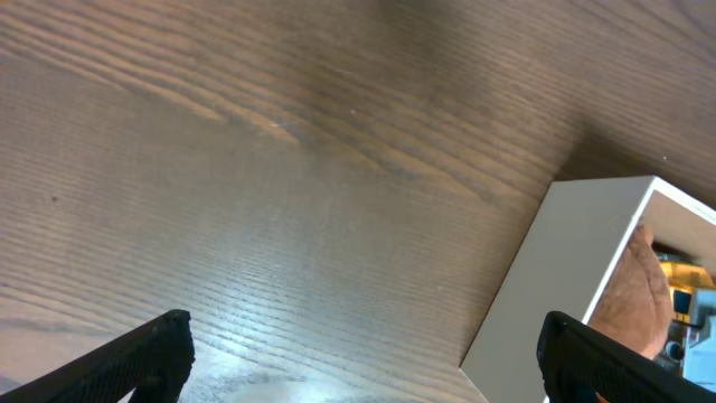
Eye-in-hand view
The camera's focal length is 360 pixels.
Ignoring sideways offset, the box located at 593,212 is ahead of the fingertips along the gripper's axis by 16.3 cm.
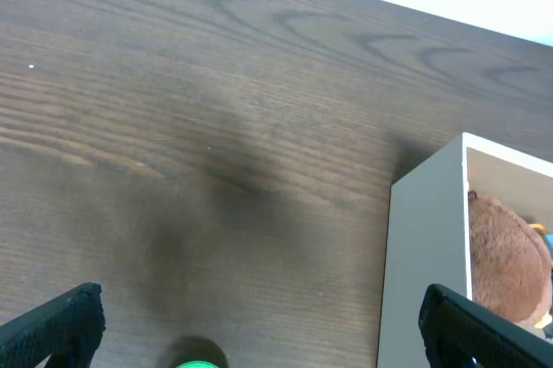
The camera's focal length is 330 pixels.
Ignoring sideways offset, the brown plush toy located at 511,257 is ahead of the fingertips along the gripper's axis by 12.7 cm.
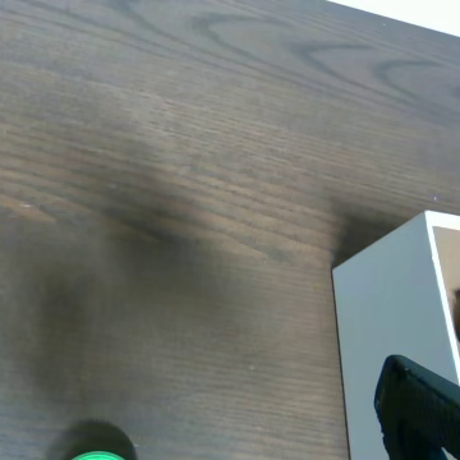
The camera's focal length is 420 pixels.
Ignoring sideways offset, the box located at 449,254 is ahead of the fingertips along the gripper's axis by 16.7 cm.
